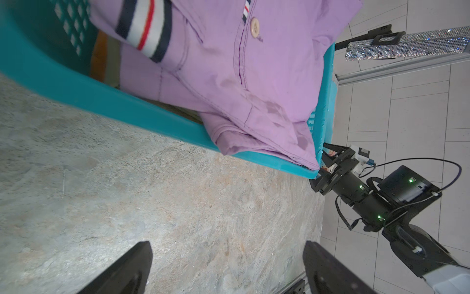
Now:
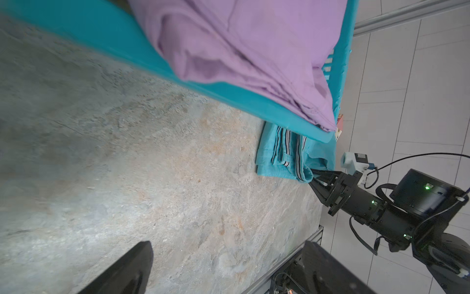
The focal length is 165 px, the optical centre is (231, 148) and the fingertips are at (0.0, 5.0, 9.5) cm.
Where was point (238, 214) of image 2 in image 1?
[240, 238]
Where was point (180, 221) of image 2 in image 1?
[194, 240]
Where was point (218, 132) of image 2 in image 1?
[227, 167]
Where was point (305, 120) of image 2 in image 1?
[293, 163]
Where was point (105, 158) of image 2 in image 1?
[149, 186]
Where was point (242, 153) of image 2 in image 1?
[245, 184]
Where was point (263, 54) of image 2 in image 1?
[262, 135]
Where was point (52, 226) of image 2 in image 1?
[111, 235]
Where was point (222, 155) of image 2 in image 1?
[229, 186]
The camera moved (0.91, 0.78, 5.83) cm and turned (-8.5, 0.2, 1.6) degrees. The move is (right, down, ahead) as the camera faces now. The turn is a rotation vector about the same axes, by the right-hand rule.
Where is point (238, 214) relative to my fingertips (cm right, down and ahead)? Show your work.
In image 1: (240, 238)
Lens distortion: small
Corrected for the turn = (240, 238) rotated by (8.5, -0.2, -1.6) degrees = (241, 208)
Parallax in y = 208 - 214 = -6 px, too small to triangulate
Estimated depth ≈ 27.3 cm
Right of the camera ≈ 1.0 cm
Down from the camera ≈ 10.2 cm
From the fingertips = (right, down, depth) - fingertips = (1.0, 10.2, 27.3) - (0.0, 5.0, 9.5) = (1.0, 5.2, 17.8) cm
Between the fingers? no
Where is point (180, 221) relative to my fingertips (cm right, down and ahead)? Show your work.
In image 1: (194, 240)
Lens distortion: small
Corrected for the turn = (194, 240) rotated by (8.5, -0.2, -1.6) degrees = (198, 211)
Parallax in x = 198 - 180 = 18 px
Pixels from centre = 198 - 231 = -33 px
Depth = (focal length × move right - pixels from centre × move ahead) / parallax = (165 × 0.91 - (-33) × 5.83) / 18 = (150.15 - (-192.39)) / 18 = 342.54 / 18 = 19.0 cm
Right of the camera ≈ -5.9 cm
Down from the camera ≈ 7.8 cm
From the fingertips = (right, down, depth) - fingertips = (-5.9, 7.8, 19.0) - (0.0, 5.0, 9.5) = (-5.9, 2.8, 9.5) cm
Between the fingers? no
